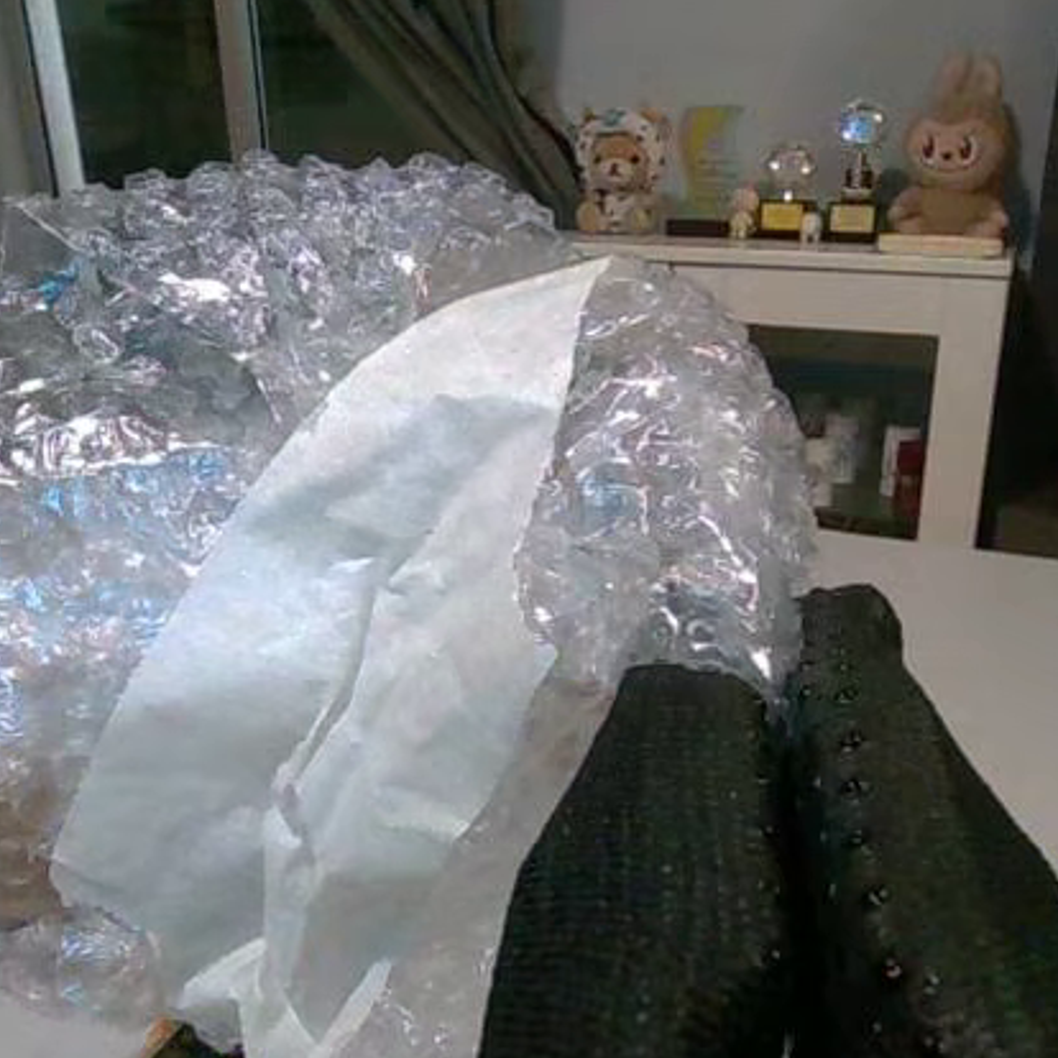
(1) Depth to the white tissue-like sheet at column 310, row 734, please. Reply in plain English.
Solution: Approximately 115 mm.
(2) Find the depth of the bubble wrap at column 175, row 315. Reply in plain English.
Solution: About 134 mm from the camera.
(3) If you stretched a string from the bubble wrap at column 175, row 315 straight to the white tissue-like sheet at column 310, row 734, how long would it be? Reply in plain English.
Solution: About 60 mm.
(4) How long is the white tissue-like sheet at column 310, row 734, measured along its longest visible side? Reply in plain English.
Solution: It's about 105 mm long.
